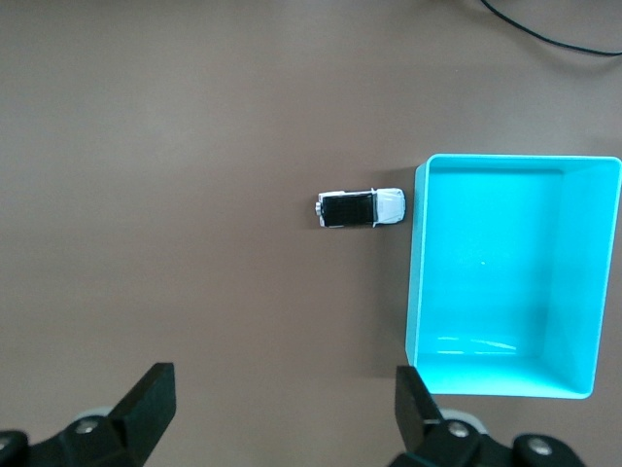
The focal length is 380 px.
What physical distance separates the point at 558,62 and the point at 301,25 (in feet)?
1.224

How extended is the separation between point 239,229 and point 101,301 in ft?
0.859

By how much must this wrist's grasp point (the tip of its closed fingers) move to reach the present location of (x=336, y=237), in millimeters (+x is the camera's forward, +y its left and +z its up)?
(422, -47, 55)

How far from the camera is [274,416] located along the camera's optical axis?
0.630m

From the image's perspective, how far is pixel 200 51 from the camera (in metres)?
0.552

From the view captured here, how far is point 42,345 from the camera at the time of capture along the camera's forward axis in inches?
24.74

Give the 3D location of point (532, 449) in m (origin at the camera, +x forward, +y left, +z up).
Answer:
(0.093, -0.055, -0.054)

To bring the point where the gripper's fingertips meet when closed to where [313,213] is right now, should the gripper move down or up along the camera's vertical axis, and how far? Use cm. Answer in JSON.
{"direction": "up", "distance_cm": 9.3}

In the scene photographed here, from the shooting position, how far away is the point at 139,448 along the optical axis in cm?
12.0

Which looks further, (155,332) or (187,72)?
(155,332)

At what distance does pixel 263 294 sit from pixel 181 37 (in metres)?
0.406

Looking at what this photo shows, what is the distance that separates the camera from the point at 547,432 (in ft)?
2.021

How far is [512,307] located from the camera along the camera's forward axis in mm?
588

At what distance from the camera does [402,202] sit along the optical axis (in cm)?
55.1

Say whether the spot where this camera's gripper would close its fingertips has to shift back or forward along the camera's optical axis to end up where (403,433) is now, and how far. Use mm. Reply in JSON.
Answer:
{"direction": "back", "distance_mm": 30}

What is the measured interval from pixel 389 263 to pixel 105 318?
1.550 ft

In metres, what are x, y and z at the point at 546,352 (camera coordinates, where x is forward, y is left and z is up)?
(0.588, -0.368, -0.186)

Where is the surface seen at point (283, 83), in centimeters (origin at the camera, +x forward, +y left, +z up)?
(55.5, 4.4, 22.4)

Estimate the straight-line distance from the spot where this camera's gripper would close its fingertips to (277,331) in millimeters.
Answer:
458

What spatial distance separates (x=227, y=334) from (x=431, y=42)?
1.779ft

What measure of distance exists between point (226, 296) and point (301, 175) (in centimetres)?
22.6

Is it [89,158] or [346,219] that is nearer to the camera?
[346,219]

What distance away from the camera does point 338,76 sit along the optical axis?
0.550 metres

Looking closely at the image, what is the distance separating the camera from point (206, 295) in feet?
1.984

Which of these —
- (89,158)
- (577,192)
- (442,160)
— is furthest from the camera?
(89,158)

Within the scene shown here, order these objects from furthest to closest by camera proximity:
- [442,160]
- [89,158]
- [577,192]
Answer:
[89,158] → [577,192] → [442,160]

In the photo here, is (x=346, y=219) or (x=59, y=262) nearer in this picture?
(x=346, y=219)
